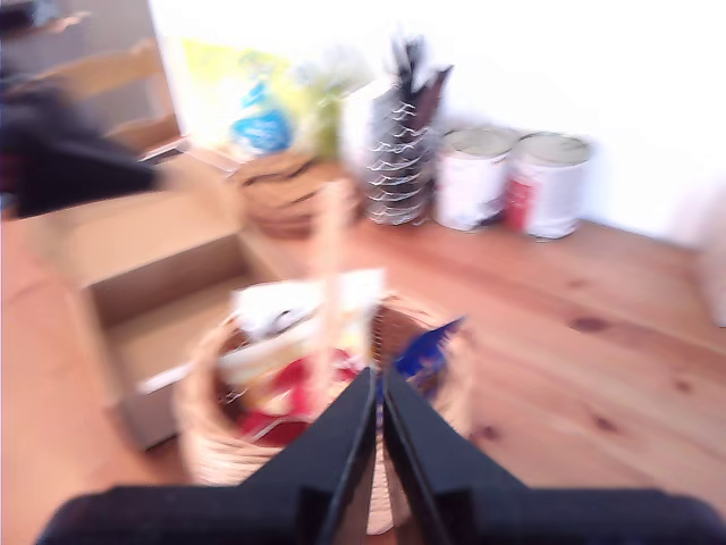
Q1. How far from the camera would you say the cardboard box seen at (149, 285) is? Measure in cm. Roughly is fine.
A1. About 61 cm

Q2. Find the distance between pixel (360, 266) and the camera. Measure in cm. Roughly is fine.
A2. About 69 cm

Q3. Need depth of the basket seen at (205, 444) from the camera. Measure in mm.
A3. About 347 mm

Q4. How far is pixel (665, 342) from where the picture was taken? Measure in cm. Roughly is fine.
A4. About 56 cm

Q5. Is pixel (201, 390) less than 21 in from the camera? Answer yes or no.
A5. Yes

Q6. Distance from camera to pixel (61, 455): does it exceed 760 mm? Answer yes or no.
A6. No

